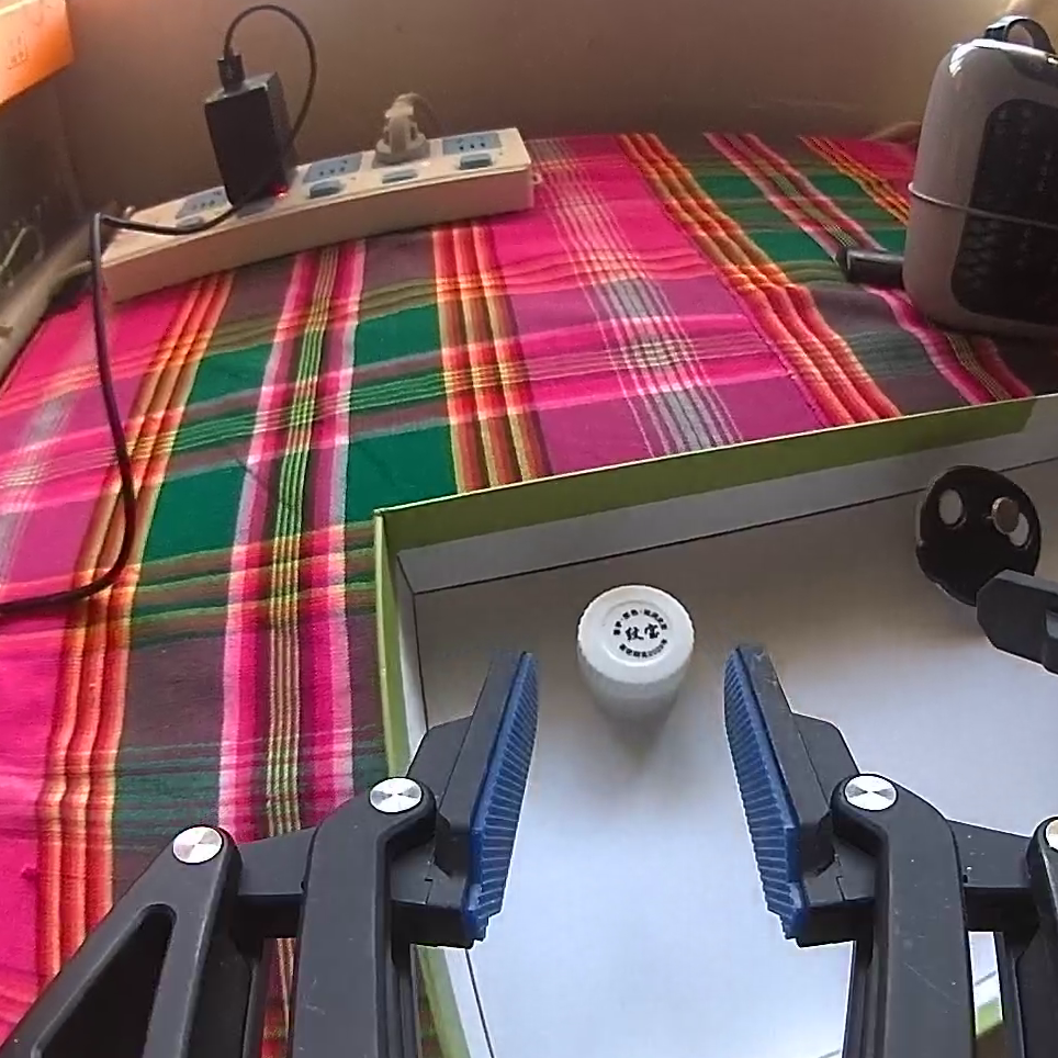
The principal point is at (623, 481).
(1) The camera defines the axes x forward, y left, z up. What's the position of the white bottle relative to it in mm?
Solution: (149, -2, -36)
